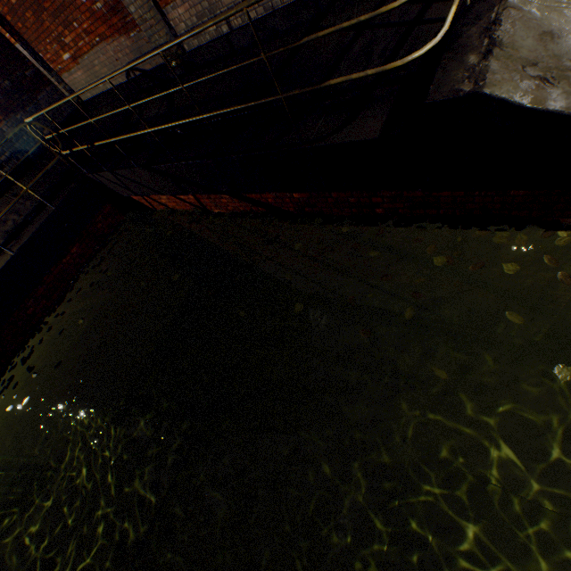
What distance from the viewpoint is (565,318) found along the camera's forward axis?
14.5ft

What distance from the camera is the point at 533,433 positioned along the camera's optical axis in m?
4.87

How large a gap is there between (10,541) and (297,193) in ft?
40.3

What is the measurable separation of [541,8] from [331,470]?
7572 mm

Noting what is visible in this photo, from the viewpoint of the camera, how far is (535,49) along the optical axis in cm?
236

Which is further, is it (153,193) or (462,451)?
(153,193)

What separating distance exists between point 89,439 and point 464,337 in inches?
427

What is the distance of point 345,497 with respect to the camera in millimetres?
5828

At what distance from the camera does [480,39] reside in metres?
2.48

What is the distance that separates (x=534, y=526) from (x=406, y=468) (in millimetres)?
1912

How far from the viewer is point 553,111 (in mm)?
2064

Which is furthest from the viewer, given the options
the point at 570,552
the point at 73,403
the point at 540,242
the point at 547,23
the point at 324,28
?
the point at 73,403

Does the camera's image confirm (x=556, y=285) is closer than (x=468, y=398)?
Yes

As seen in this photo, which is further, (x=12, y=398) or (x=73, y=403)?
(x=12, y=398)

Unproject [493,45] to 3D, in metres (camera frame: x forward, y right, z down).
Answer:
(2.36, 1.72, -1.98)

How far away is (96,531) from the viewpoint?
7.52 metres

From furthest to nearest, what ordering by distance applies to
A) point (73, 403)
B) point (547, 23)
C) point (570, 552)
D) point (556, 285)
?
point (73, 403), point (570, 552), point (556, 285), point (547, 23)

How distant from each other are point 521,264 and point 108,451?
10699 millimetres

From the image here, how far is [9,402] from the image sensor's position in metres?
12.3

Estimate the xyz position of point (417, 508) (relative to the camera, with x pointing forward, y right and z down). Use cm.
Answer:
(518, 239, 406)

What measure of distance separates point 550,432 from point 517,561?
6.73 feet

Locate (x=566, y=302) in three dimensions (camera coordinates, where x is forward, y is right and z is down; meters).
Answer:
(4.10, 4.03, 0.24)

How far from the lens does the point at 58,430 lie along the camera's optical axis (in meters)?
10.1
